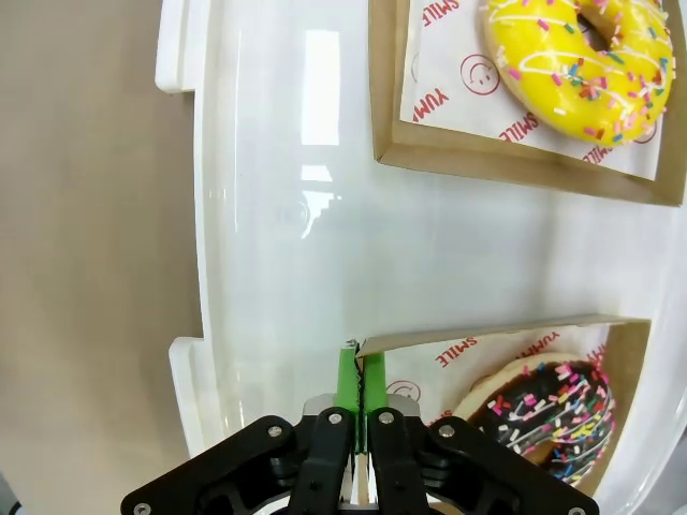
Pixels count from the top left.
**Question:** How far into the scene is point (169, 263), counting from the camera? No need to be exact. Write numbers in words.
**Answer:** One hundred sixty-seven millimetres.

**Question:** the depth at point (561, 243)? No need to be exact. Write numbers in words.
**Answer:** One hundred sixty millimetres.

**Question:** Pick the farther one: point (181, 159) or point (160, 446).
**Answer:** Point (160, 446).

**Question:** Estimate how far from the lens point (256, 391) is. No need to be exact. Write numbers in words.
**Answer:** One hundred seventy-five millimetres.

